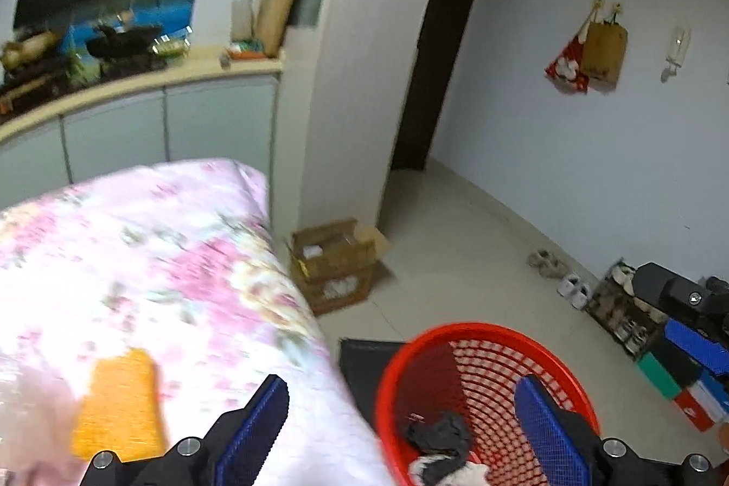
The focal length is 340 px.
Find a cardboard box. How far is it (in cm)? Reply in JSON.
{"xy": [334, 259], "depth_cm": 102.9}
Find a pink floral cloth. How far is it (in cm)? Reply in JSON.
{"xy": [159, 259], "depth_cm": 25.0}
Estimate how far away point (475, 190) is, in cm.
212.9
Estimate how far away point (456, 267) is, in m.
1.528
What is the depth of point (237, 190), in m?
0.374
